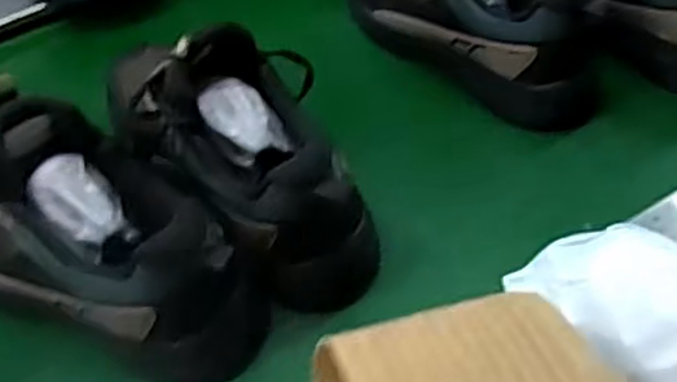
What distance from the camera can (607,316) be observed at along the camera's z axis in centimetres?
48.5

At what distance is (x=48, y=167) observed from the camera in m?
0.555

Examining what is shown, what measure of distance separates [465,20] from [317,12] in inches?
7.91

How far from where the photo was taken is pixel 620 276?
0.500 metres

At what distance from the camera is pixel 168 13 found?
859mm

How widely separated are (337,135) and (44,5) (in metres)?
0.378

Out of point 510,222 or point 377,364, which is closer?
point 377,364

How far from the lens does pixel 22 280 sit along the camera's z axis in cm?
57.9

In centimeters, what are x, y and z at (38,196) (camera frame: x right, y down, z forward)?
(-19.3, 0.2, 55.3)

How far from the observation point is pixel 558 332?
0.407 m

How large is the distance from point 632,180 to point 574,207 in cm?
5.3

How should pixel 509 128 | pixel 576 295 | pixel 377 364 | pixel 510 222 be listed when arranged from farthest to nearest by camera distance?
pixel 509 128, pixel 510 222, pixel 576 295, pixel 377 364

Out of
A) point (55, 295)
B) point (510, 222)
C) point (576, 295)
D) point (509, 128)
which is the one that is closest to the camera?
point (576, 295)

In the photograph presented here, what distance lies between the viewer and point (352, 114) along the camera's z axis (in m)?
0.715

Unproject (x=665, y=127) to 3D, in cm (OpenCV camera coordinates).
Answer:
(27.4, -5.2, 64.3)

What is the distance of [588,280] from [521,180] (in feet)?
0.533

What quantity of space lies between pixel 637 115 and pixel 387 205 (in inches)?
9.02

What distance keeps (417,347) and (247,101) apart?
274 millimetres

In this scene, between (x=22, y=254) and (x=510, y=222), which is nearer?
(x=22, y=254)

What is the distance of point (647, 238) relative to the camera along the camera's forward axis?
530 millimetres

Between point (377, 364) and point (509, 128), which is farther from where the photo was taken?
point (509, 128)

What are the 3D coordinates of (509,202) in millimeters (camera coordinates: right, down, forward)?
(139, 10, 640)

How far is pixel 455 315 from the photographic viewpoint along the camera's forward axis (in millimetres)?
415
